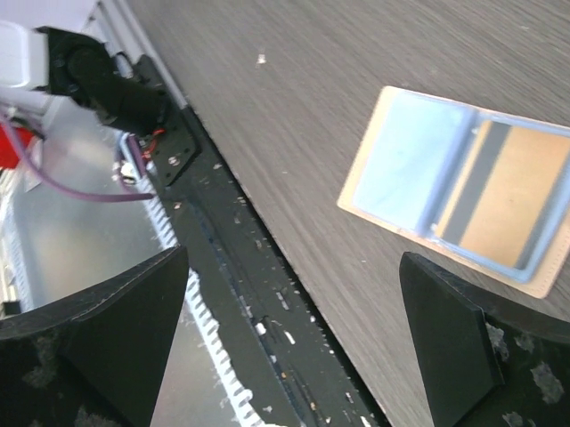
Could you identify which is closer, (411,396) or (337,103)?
(411,396)

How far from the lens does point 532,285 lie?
0.23m

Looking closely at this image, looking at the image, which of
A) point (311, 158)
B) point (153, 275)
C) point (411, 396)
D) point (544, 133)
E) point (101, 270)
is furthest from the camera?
point (101, 270)

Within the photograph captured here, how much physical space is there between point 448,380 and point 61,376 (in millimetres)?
91

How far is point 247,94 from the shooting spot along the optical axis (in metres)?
0.41

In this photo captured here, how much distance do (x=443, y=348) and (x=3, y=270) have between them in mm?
896

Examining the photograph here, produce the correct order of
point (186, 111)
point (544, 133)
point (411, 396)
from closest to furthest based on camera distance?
point (544, 133) → point (411, 396) → point (186, 111)

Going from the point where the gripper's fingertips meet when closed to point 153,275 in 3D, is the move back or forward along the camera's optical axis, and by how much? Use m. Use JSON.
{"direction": "back", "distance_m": 0.030}

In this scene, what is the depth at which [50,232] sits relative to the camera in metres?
0.66

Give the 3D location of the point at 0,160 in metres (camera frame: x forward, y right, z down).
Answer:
(0.756, -0.549, -0.102)

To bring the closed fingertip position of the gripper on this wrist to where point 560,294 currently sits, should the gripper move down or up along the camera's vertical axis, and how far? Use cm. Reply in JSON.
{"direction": "down", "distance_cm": 3.1}

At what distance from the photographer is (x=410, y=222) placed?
0.28m

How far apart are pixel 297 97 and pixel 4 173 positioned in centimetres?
75.7

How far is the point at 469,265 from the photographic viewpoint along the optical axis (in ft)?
0.83

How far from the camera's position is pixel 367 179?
0.979 ft

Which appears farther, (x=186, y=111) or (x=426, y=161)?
(x=186, y=111)

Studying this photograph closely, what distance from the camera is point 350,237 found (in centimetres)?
31.5

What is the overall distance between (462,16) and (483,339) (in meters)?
0.28

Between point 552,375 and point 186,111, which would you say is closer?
point 552,375

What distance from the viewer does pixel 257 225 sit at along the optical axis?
37.9 centimetres

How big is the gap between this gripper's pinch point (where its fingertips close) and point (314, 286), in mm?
188

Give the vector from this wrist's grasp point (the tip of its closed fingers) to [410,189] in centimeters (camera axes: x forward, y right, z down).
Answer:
(12.7, 8.9, -3.5)

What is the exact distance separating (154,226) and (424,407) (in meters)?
0.35

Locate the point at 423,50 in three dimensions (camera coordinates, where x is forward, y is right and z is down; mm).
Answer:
(295, 108, -127)

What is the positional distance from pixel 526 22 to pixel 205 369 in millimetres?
405

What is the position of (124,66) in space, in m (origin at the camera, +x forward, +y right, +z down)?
(0.561, -0.231, -0.213)

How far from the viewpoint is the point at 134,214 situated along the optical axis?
1.660 ft
